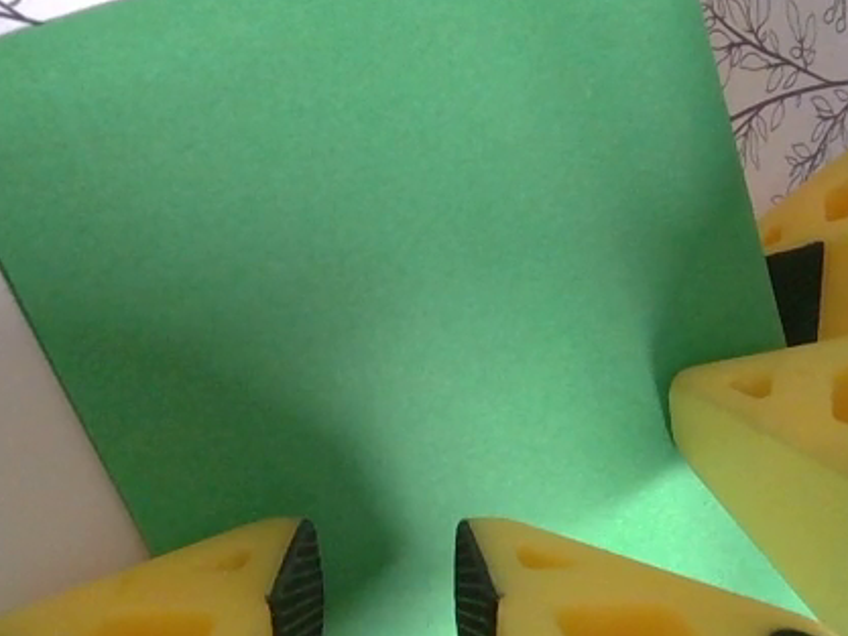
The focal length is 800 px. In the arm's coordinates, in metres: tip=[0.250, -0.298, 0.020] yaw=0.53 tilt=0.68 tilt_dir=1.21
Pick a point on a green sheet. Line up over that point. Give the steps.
Green sheet: pixel (369, 222)
Going straight down, the gripper lands at: (365, 541)
Gap right in the image ≈ 0.000 m
Gap up in the image ≈ 0.039 m
Image right, in the arm's axes = (cos(yaw), sin(yaw)) = (cos(0.53), sin(0.53)) = (0.863, 0.506)
Image up, in the arm's axes = (-sin(yaw), cos(yaw)) = (-0.506, 0.863)
Move = gap right × image right + gap up × image up = 0.000 × (0.863, 0.506) + 0.039 × (-0.506, 0.863) = (-0.020, 0.034) m
Goal = tip + move = (0.250, -0.298) + (-0.020, 0.034) = (0.230, -0.264) m
Length of the move = √((-0.020)² + 0.034²) = 0.039 m
Already lined up (within 0.02 m)? 0.039 ≥ 0.02, so no
